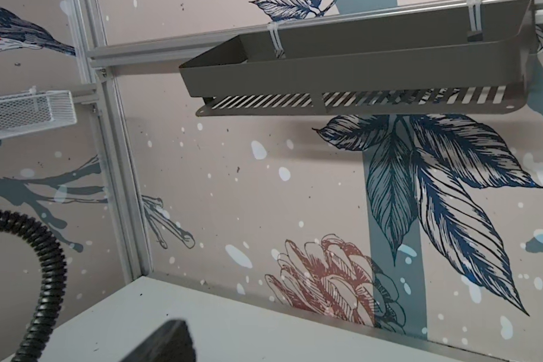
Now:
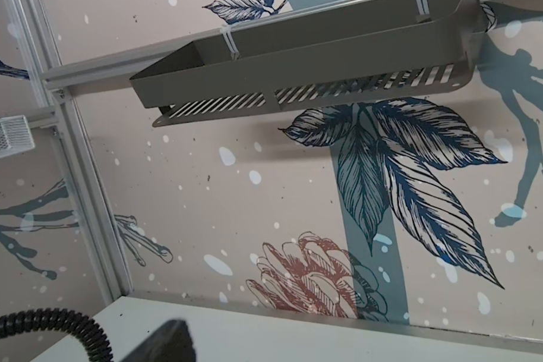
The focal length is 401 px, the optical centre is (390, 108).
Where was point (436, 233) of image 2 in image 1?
[463, 251]
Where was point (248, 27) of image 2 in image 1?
[294, 26]
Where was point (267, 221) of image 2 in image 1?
[291, 218]
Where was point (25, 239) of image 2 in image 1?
[57, 210]
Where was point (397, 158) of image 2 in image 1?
[430, 171]
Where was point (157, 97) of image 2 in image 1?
[201, 87]
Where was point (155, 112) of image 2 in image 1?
[198, 101]
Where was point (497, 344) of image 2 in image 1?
out of view
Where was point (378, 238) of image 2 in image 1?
[402, 249]
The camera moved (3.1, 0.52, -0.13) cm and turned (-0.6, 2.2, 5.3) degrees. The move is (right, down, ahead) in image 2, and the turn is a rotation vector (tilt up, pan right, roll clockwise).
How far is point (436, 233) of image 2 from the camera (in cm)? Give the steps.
Same point in image 1: (463, 251)
Lens distortion: small, but non-square pixels can throw off triangulation
Depth by eye ≈ 55.5 cm
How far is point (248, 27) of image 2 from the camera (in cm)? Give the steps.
Same point in image 1: (294, 26)
Lens distortion: small, but non-square pixels can throw off triangulation
Depth by eye ≈ 52.3 cm
